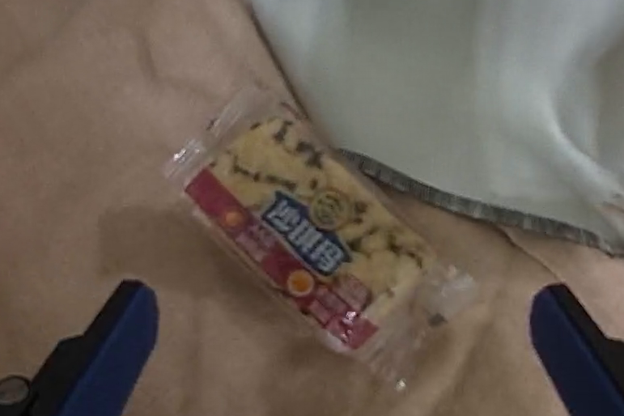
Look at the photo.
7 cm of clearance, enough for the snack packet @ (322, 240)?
Yep.
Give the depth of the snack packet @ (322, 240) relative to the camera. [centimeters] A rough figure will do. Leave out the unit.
13
